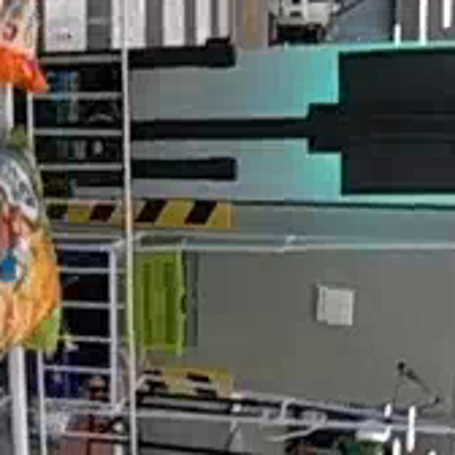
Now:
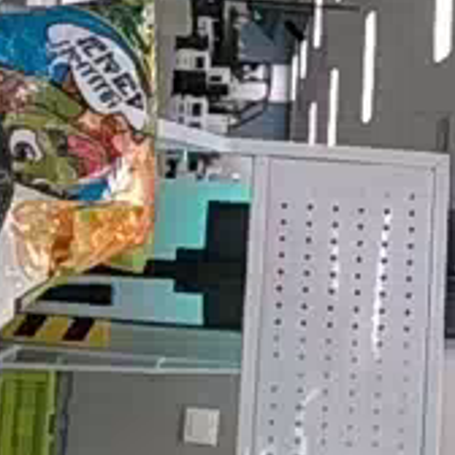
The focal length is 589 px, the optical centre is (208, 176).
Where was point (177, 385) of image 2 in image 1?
[307, 264]
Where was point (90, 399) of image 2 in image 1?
[217, 280]
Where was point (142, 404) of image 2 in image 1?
[271, 285]
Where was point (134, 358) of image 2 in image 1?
[260, 238]
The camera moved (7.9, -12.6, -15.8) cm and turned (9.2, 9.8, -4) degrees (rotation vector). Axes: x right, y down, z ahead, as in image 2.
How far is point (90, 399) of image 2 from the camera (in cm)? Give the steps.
Match in image 1: (217, 280)
Lens distortion: small
With the camera's turn undone = (217, 280) rotated by (-9.2, -9.8, 4) degrees = (102, 380)
Disparity in y = 380 - 399 = -19 px
Pixels from centre = 380 - 176 = 204 px
Depth = (focal length · move down - pixels from centre · move ahead) / disparity = (589 · (-12.6) - 204 · (-15.8)) / (-19) = (-7421.4 - (-3223.2)) / (-19) = -4198.2 / (-19) = 221.0 cm
